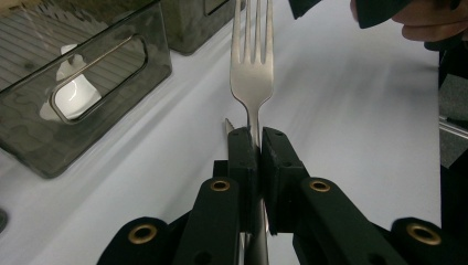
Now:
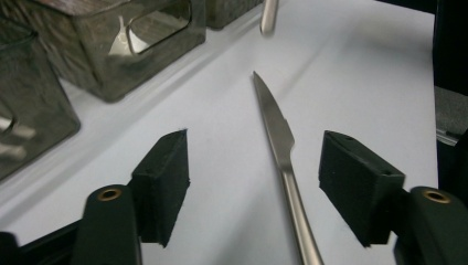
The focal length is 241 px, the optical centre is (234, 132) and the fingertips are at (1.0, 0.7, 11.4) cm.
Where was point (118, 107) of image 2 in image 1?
[59, 184]
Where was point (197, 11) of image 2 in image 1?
[157, 41]
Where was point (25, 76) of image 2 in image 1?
out of view
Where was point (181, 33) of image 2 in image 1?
[137, 75]
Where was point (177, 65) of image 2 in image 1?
[135, 113]
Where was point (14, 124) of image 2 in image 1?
out of view
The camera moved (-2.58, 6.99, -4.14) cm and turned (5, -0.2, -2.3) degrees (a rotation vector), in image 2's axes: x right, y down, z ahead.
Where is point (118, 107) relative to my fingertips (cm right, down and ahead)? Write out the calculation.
Match in image 1: (59, 184)
Lens distortion: small
Without the rotation = (59, 184) rotated by (-5, 0.2, 2.3) degrees = (54, 199)
Shift in y = 199 - 107 = 92 px
Pixels from centre = 199 - 132 = 67 px
Depth = (focal length * move down - pixels from centre * move ahead) / shift = (241 * 6.99 - 67 * (-4.14)) / 92 = (1684.59 - (-277.38)) / 92 = 1961.97 / 92 = 21.3 cm
Right of the camera = (x - centre x) * depth / focal length = (118 - 234) * 21.3 / 241 = -10.3 cm
Down from the camera = (y - centre y) * depth / focal length = (107 - 132) * 21.3 / 241 = -2.2 cm
Offset = (right, down, depth) - fingertips = (-10.3, -2.2, 21.3) - (1.0, 0.7, 11.4) = (-11.3, -2.9, 9.9) cm
Is that point where the fingertips would close? no
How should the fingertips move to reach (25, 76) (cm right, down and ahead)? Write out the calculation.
Match in image 1: out of view, so can't triangulate
Depth by eye: about 14.1 cm
Right of the camera: about -12.4 cm
Down from the camera: about -3.3 cm
Offset = (right, down, depth) - fingertips = (-12.4, -3.3, 14.1) - (1.0, 0.7, 11.4) = (-13.4, -4.0, 2.7) cm
Is that point where the fingertips would close? no
